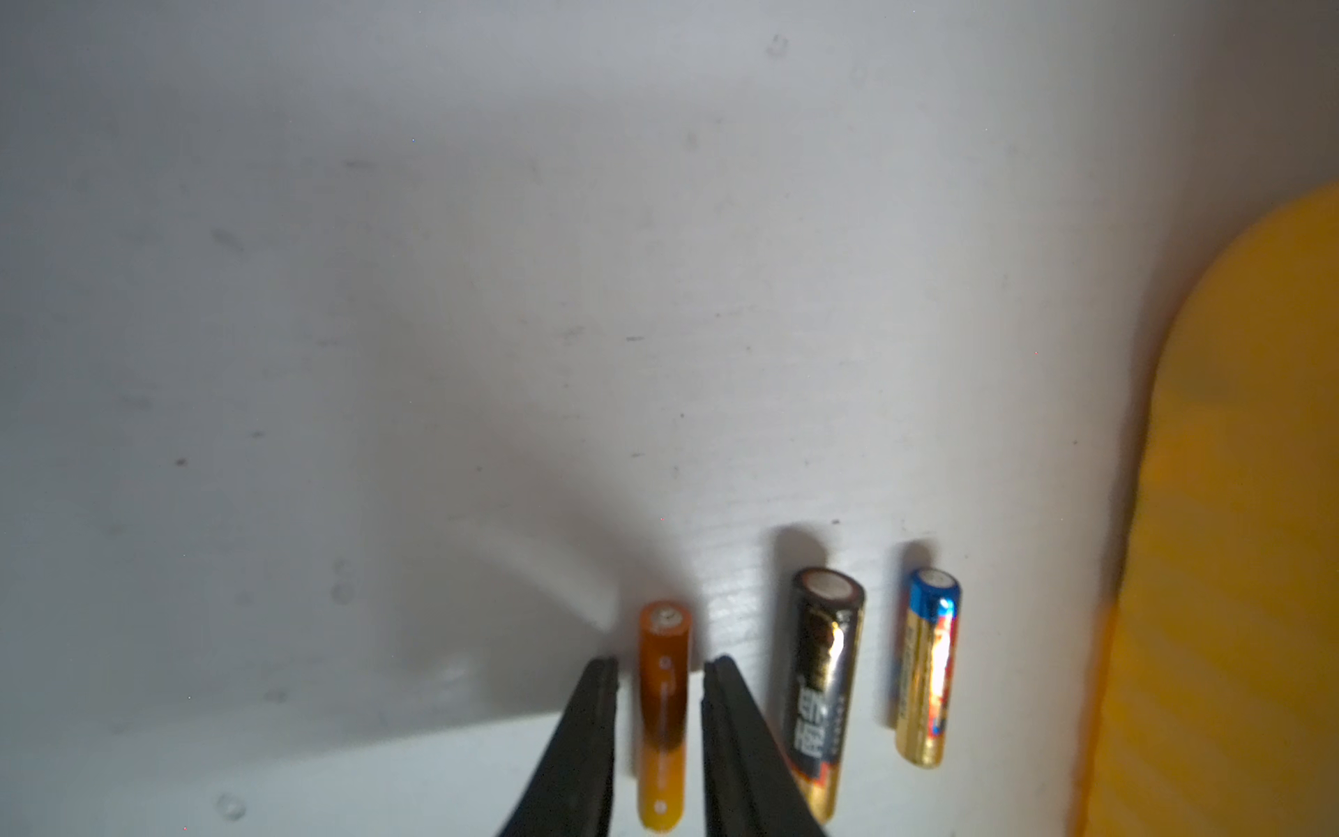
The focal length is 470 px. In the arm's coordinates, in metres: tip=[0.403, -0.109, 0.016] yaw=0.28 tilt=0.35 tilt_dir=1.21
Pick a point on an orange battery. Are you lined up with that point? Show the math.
Orange battery: pixel (663, 630)
Spot straight below the gripper: (664, 675)
Error right in the picture ~ -0.001 m
Error up in the picture ~ 0.013 m
Picture right, in the arm's axes = (cos(yaw), sin(yaw)) = (cos(0.28), sin(0.28)) = (0.961, 0.276)
Picture up, in the arm's axes = (-sin(yaw), cos(yaw)) = (-0.276, 0.961)
Move = error right * picture right + error up * picture up = -0.001 * (0.961, 0.276) + 0.013 * (-0.276, 0.961) = (-0.005, 0.012) m
New position = tip + move = (0.403, -0.109) + (-0.005, 0.012) = (0.398, -0.097) m
Length of the move = sqrt((-0.005)**2 + 0.012**2) = 0.013 m
Lined up (within 0.02 m)? 0.013 < 0.02, so yes
